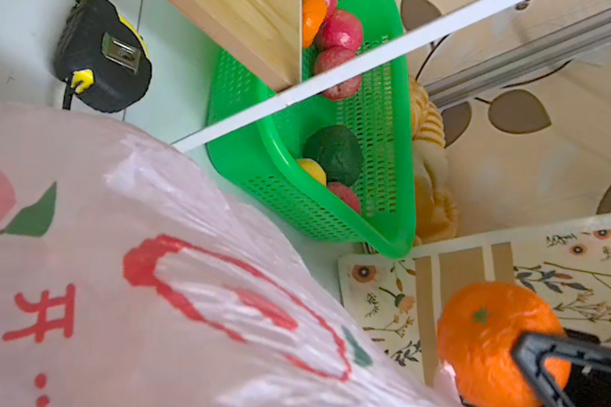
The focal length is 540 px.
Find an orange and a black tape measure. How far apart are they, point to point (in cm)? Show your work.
Orange: pixel (494, 310), depth: about 29.1 cm
Black tape measure: pixel (102, 55), depth: about 38.3 cm
Gap in the image plane: about 27.8 cm
Depth gap = 38.3 - 29.1 = 9.2 cm
Distance = sqrt(gap in the image plane^2 + depth gap^2) = sqrt(27.8^2 + 9.2^2) = 29.3 cm
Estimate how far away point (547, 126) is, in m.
0.83
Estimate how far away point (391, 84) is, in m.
0.66
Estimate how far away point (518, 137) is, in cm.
85.5
